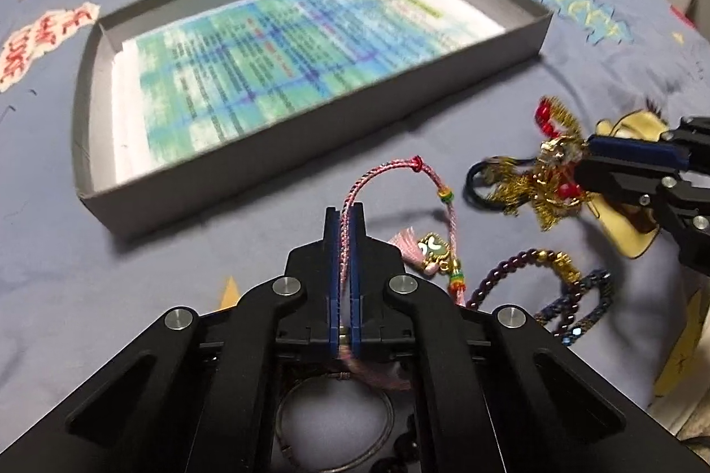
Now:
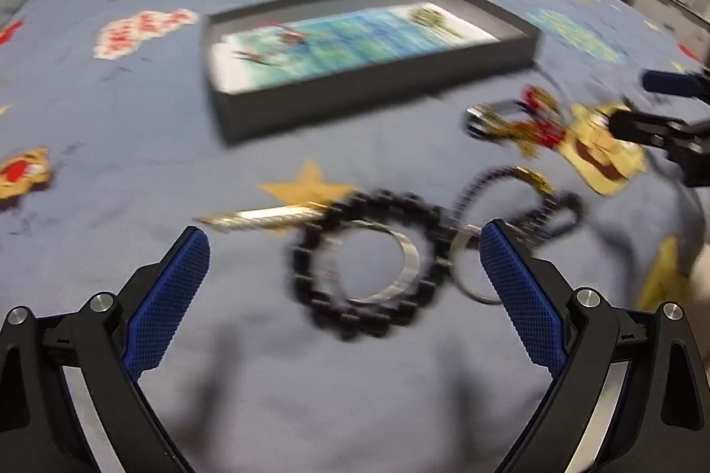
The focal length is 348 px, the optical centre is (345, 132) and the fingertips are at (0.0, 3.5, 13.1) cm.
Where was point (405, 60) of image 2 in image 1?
[367, 87]
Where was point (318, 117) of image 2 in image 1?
[237, 191]
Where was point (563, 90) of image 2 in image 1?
[582, 99]
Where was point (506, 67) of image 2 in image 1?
[507, 66]
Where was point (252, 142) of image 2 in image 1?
[147, 246]
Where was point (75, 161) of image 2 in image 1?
out of view
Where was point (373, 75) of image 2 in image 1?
[316, 117]
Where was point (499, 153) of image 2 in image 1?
[509, 227]
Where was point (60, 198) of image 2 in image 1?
out of view
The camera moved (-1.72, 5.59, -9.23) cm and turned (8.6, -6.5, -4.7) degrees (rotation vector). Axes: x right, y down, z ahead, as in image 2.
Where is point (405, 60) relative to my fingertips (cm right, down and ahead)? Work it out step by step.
Match in image 1: (367, 87)
Lens distortion: small
Corrected for the turn = (367, 87) rotated by (-8.6, 6.5, 4.7) degrees = (408, 143)
Parallax in y = 143 − 60 = 83 px
Pixels from centre = 143 − 132 = 11 px
Depth = (focal length × move down − pixels from centre × move ahead) ÷ parallax = (348 × 5.59 − 11 × (-9.23)) ÷ 83 = (1945.32 − (-101.53)) ÷ 83 = 2046.85 ÷ 83 = 24.7 cm
Right of the camera ≈ 4.4 cm
Down from the camera ≈ -5.2 cm
From the fingertips = (right, down, depth) − fingertips = (4.4, -5.2, 24.7) − (0.0, 3.5, 13.1) = (4.4, -8.7, 11.6) cm
Between the fingers? no
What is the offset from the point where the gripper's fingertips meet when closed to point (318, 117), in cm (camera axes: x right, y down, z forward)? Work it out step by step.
Match in image 1: (237, 191)
Lens distortion: small
Corrected for the turn = (237, 191) rotated by (-8.6, 6.5, 4.7) degrees = (269, 236)
Parallax in y = 236 − 117 = 119 px
Pixels from centre = 236 − 132 = 104 px
Depth = (focal length × move down − pixels from centre × move ahead) ÷ parallax = (348 × 5.59 − 104 × (-9.23)) ÷ 119 = (1945.32 − (-959.92)) ÷ 119 = 2905.24 ÷ 119 = 24.4 cm
Right of the camera = (x − centre x) × depth ÷ focal length = (318 − 345) × 24.4 ÷ 348 = -1.9 cm
Down from the camera = (y − centre y) × depth ÷ focal length = (117 − 132) × 24.4 ÷ 348 = -1.1 cm
From the fingertips = (right, down, depth) − fingertips = (-1.9, -1.1, 24.4) − (0.0, 3.5, 13.1) = (-1.9, -4.6, 11.3) cm
Between the fingers? no
